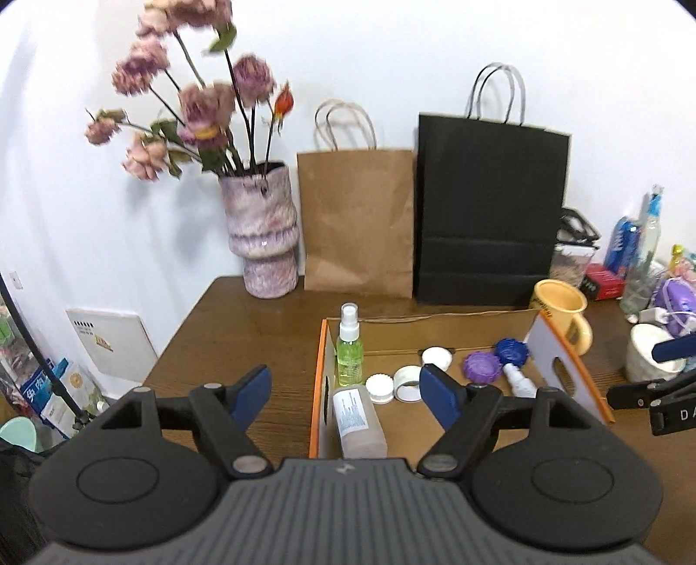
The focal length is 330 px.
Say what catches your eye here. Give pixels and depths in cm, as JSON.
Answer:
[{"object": "open cardboard box", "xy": [320, 378], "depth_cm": 34.6}, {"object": "frosted bottle", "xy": [358, 416], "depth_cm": 31.0}, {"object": "upright green spray bottle", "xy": [349, 348], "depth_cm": 37.8}, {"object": "black bag", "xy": [490, 209], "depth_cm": 48.4}, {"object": "brown bag", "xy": [357, 222], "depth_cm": 56.5}]

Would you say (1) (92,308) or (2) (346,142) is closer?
(2) (346,142)

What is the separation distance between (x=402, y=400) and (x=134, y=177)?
734 mm

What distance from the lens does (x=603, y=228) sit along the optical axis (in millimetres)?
570

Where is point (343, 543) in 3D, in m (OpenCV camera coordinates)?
(0.000, 0.039, 0.039)

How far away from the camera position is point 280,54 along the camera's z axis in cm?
46.7

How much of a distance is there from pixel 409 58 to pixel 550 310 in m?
0.484

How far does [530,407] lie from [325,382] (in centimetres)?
30.7

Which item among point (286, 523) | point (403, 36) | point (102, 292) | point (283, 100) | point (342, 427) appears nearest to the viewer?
point (286, 523)

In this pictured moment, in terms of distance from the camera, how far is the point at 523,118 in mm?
482

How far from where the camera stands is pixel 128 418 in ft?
0.247

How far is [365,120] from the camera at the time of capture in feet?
1.728

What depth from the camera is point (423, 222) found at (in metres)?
0.513

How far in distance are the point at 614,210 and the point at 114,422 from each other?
0.859m

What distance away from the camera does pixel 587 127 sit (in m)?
0.462

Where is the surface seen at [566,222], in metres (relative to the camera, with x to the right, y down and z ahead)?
(0.403, -0.124, 0.489)

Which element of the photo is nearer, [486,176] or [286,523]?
[286,523]

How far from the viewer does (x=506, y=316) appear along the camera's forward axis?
0.441m
